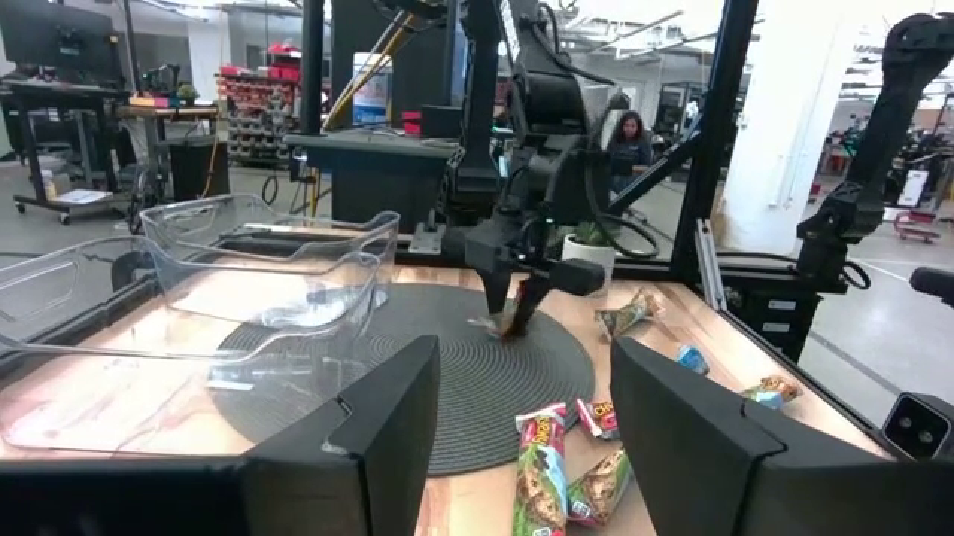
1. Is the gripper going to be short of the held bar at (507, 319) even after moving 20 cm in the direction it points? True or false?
true
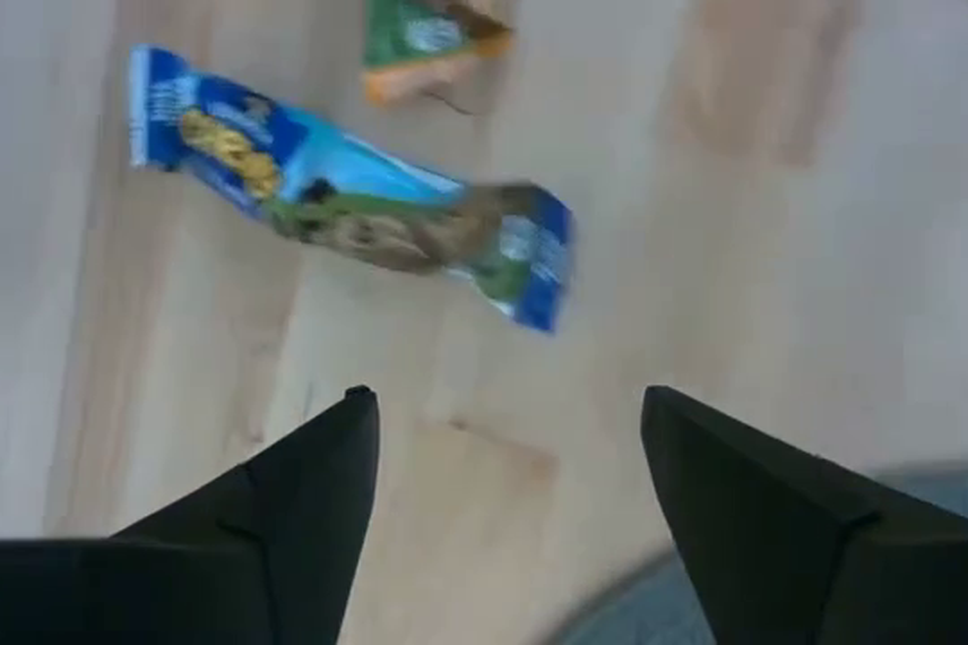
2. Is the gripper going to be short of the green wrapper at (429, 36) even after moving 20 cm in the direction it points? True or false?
false
